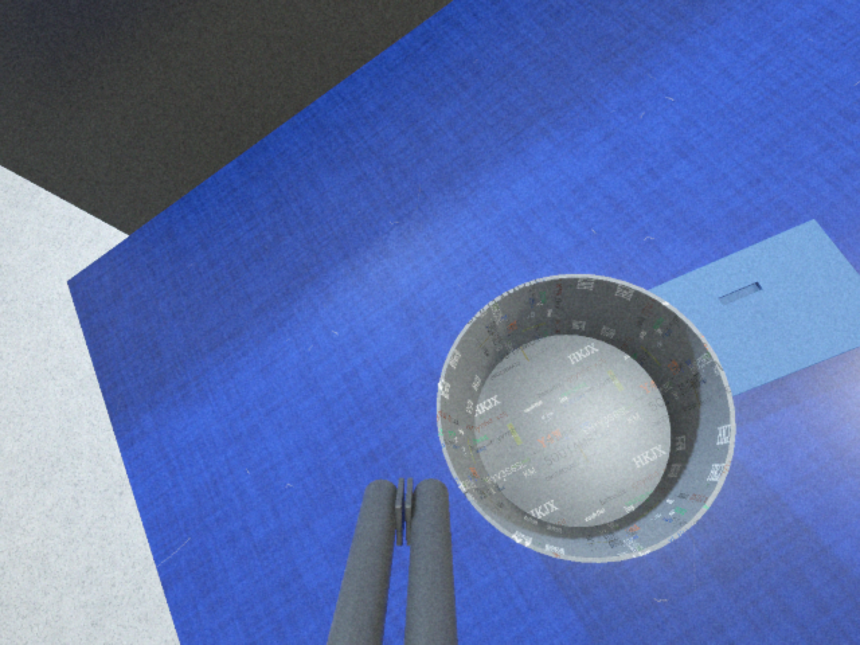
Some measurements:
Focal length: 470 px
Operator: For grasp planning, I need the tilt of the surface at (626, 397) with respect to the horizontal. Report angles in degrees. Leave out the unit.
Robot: 0
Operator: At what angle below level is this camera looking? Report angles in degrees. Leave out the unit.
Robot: 68
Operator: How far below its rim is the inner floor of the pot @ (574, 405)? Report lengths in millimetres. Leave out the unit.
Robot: 97
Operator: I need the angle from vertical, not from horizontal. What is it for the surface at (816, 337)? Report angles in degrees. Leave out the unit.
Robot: 90
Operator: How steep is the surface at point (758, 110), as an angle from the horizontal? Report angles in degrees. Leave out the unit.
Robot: 0
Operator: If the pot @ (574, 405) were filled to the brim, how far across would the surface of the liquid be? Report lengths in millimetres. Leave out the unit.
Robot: 114
